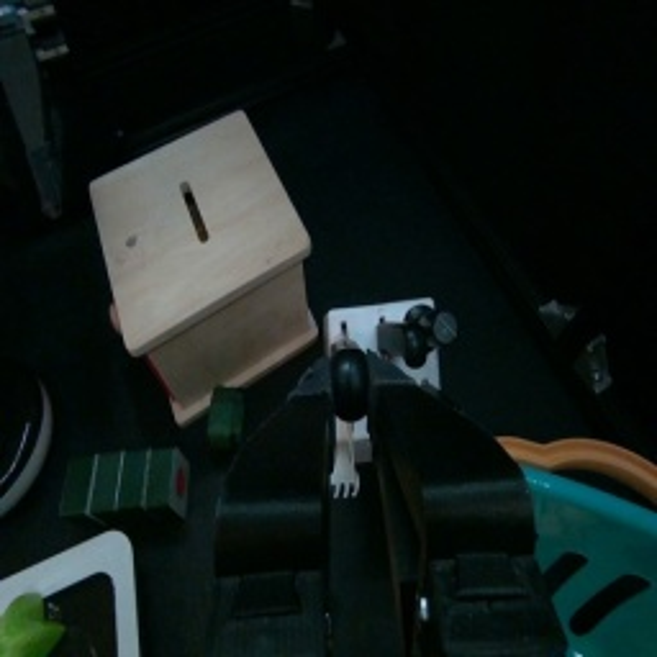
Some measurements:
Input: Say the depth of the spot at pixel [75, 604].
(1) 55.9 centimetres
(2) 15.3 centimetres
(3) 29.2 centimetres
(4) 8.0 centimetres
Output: (3) 29.2 centimetres
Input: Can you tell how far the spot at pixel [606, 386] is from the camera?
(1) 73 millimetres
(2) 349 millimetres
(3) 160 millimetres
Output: (2) 349 millimetres
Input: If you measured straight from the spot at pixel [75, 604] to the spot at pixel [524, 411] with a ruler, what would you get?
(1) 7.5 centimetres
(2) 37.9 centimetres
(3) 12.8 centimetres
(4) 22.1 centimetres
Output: (2) 37.9 centimetres
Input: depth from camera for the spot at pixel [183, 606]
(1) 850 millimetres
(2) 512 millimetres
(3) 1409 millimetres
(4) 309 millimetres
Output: (4) 309 millimetres
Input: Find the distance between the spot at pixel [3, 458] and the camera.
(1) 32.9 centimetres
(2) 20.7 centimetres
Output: (1) 32.9 centimetres
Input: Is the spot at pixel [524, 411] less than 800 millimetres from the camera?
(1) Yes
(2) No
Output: (1) Yes
